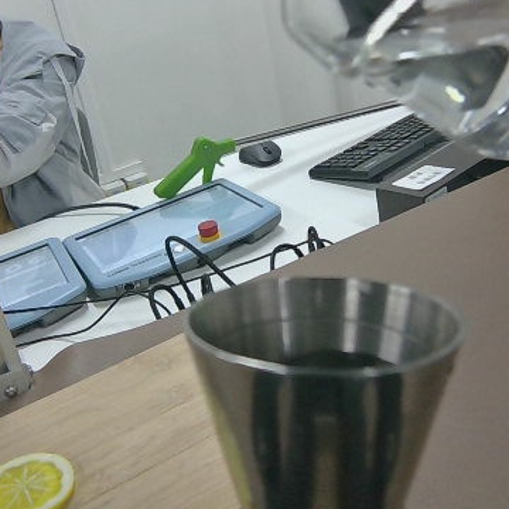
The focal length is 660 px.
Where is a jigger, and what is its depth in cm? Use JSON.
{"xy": [324, 372], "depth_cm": 9.4}
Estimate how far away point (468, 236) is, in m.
0.66
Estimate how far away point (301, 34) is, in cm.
16.0
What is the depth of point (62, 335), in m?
0.82
